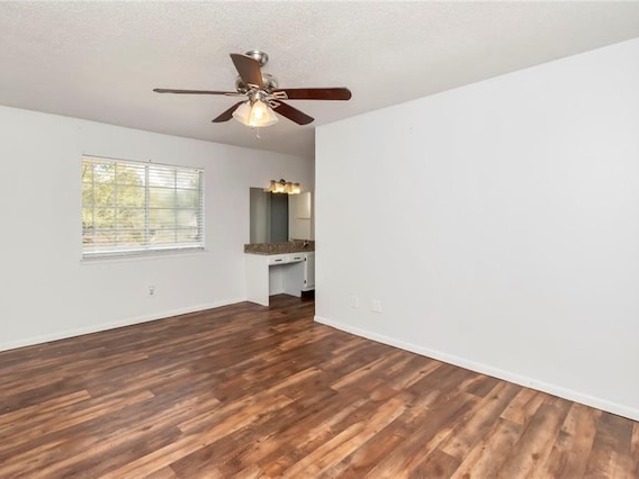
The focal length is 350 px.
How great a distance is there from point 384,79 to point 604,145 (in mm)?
1637

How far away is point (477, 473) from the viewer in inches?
74.5

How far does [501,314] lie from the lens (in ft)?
9.91

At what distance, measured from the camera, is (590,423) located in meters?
2.40

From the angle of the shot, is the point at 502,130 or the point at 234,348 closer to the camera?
the point at 502,130

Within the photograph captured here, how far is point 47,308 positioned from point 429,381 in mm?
3982

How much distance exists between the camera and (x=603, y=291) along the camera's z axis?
2.56m

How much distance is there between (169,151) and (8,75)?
2063 mm

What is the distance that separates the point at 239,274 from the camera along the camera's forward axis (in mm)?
5536

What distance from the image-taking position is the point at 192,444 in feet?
6.74

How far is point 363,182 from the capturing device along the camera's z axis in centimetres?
396

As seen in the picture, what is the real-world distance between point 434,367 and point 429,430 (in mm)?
1019

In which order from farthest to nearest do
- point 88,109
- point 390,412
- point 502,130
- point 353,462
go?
point 88,109 → point 502,130 → point 390,412 → point 353,462

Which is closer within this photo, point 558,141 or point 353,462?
point 353,462

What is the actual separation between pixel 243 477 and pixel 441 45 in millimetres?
2846

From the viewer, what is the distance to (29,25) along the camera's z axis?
1.99 meters

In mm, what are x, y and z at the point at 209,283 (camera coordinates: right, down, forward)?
(-1640, 661, 5164)

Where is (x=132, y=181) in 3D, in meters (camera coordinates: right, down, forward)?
(-2.43, -0.75, 4.45)

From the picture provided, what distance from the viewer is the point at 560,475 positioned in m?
1.91

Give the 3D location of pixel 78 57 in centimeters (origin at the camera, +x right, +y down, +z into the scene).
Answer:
(-169, -127, 239)

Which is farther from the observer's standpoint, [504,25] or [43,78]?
[43,78]

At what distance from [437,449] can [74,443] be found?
215cm

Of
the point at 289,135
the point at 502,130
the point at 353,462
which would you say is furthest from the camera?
the point at 289,135
